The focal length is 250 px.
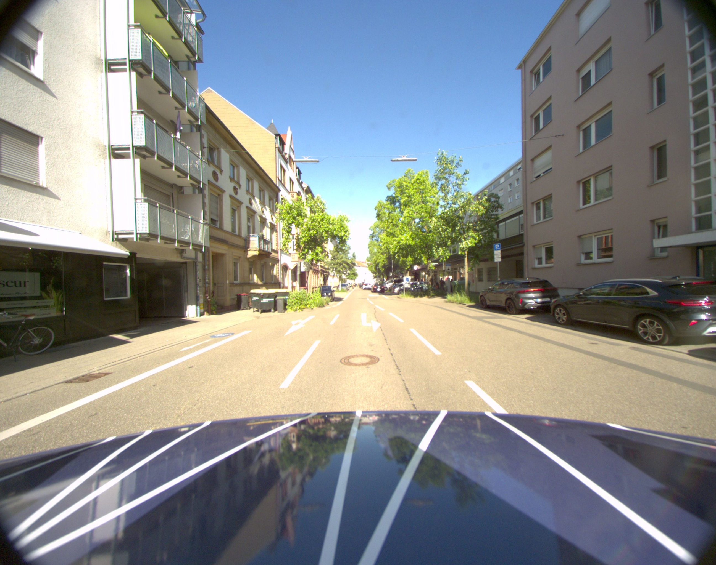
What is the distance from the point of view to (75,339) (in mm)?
7137

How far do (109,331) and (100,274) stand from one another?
185 cm

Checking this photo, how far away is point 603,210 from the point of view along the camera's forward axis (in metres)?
11.3

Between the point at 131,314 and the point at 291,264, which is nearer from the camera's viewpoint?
the point at 131,314

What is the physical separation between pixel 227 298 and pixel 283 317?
431 centimetres

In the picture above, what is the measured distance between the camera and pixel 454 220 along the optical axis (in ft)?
63.8

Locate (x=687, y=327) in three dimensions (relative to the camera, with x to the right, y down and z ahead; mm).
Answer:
(6807, 884, 5224)

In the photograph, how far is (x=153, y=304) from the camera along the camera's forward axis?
12365 millimetres

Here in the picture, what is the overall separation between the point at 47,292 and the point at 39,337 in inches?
82.0

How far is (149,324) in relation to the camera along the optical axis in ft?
37.2

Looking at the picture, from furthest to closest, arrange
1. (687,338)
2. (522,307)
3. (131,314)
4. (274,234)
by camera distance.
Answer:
(274,234)
(522,307)
(131,314)
(687,338)

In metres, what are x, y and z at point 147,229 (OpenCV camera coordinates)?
(-6.86, -1.80, 8.12)

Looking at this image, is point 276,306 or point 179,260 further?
point 276,306

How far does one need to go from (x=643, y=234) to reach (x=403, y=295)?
1732 centimetres

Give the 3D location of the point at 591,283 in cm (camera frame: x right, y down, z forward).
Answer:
(1108, -10, 1202)

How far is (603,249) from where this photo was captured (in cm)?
1325

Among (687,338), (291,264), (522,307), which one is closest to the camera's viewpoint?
(687,338)

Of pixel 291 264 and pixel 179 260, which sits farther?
pixel 291 264

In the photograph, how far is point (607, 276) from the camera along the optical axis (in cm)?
1117

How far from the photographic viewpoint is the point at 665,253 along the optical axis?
9335 millimetres

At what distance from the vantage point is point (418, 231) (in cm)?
2716

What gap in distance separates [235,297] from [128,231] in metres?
8.48

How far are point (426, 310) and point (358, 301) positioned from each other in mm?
9267
